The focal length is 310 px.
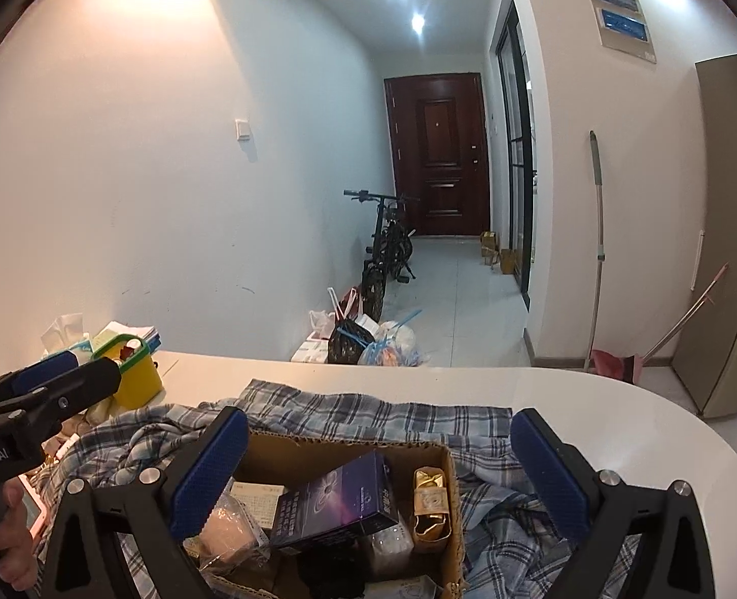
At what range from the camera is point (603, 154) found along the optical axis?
94.4 cm

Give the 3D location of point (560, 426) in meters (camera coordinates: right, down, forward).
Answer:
(0.232, 0.151, 0.302)

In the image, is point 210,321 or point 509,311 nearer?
point 210,321

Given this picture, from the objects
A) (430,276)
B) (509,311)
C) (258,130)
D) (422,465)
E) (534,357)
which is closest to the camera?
(422,465)

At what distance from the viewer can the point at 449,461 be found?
18.9 cm

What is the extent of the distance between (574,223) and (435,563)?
4.535ft

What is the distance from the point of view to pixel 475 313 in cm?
212.0

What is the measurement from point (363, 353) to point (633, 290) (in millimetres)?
1376

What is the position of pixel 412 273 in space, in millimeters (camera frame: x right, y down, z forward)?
(395, -237, 2820)

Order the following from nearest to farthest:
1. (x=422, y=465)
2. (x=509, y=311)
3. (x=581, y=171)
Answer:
1. (x=422, y=465)
2. (x=581, y=171)
3. (x=509, y=311)

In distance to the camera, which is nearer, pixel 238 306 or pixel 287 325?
pixel 238 306

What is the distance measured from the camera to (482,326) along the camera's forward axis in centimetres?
193.9

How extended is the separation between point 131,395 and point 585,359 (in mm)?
1716

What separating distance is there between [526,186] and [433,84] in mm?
2218

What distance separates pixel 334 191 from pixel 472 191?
2.286 metres

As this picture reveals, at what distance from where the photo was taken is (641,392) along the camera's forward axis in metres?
0.308

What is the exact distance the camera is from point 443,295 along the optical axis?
7.965ft

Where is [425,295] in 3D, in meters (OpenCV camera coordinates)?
(0.452, -0.034, 2.462)

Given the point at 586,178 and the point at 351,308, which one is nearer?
the point at 586,178

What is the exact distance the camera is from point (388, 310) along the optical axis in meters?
2.279

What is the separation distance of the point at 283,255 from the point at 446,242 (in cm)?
271.4

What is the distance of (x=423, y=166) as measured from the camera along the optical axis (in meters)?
3.698

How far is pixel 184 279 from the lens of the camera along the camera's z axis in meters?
0.914
